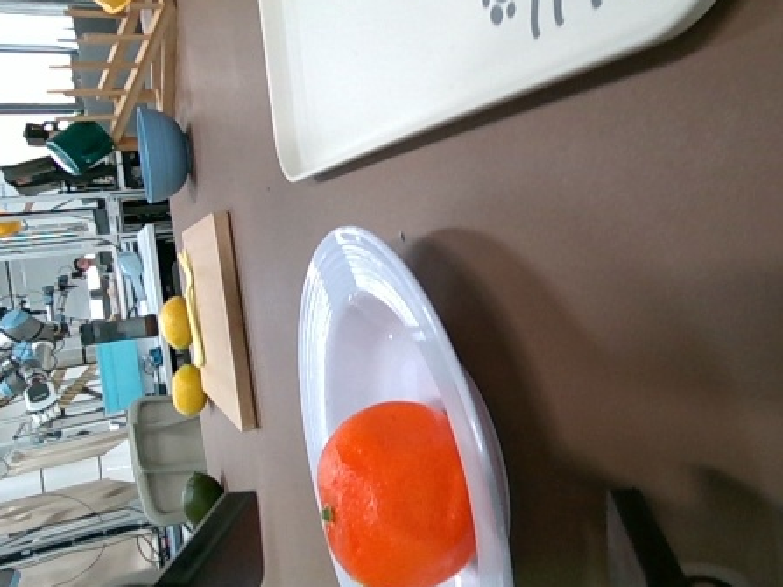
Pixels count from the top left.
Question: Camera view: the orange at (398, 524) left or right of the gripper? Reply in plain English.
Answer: Left, judging by the image.

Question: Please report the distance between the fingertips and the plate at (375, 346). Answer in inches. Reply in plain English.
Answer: About 6.8 inches.

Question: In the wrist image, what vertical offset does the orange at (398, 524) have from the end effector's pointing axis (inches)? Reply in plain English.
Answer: 1.6 inches down in the tool frame.

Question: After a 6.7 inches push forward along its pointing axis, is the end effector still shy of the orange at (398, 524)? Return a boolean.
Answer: false

